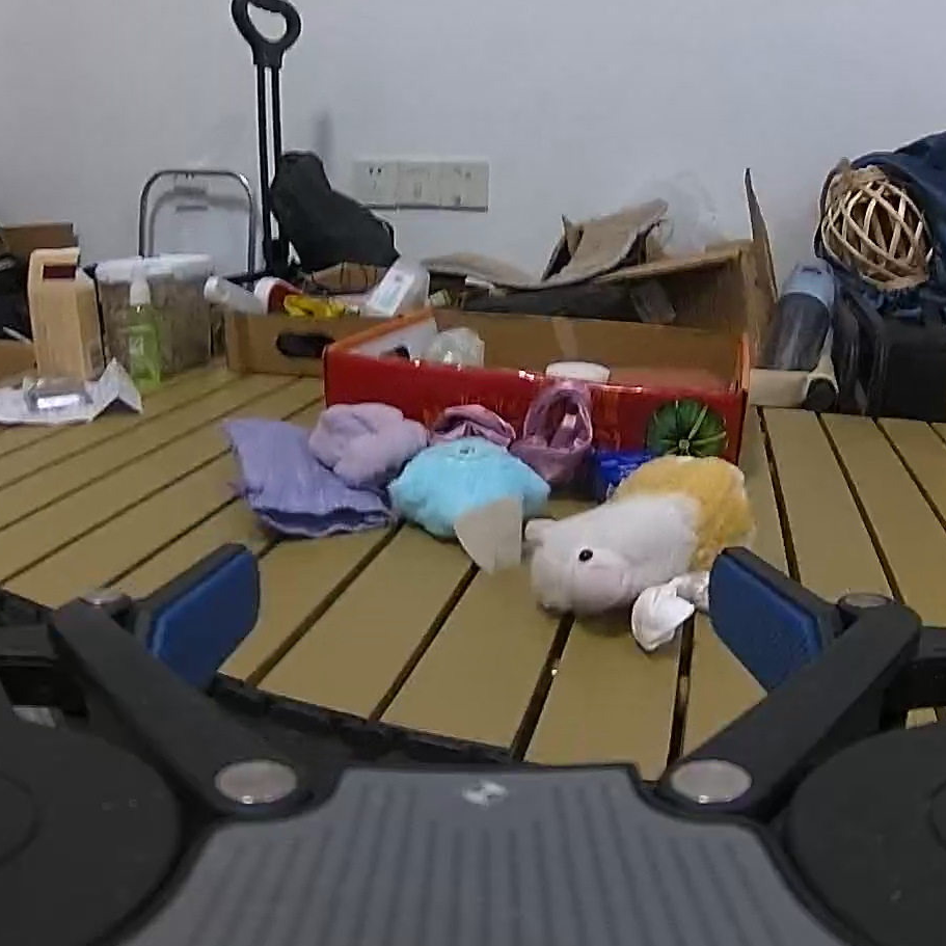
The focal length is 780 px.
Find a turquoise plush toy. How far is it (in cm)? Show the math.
Location: (460, 487)
Opposite edges: (388, 497), (539, 476)
Size in the image = sqrt((539 - 388)^2 + (497 - 476)^2) = 152 px
Real size ≈ 9.1 cm
Depth = focal length * real size / size in the image = 780 * 9.1 / 152 = 46.7 cm
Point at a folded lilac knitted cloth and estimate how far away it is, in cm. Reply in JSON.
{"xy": [299, 482], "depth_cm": 45.2}
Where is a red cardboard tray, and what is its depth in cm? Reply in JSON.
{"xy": [641, 402], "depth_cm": 52.3}
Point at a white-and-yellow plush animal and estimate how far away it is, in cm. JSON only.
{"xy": [652, 529], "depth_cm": 34.2}
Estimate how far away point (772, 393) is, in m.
0.74
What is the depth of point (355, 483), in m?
0.47
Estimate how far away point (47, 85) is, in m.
1.50
